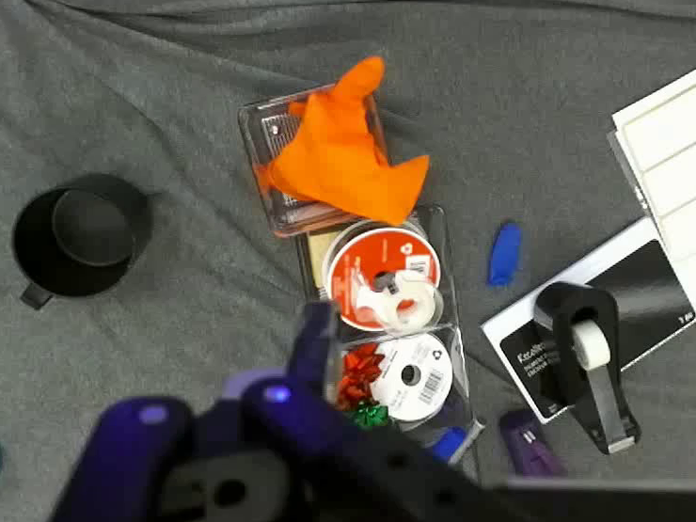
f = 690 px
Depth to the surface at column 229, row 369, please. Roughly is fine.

roughly 64 centimeters

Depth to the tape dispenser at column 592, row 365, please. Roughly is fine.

roughly 56 centimeters

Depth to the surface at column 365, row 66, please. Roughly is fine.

roughly 49 centimeters

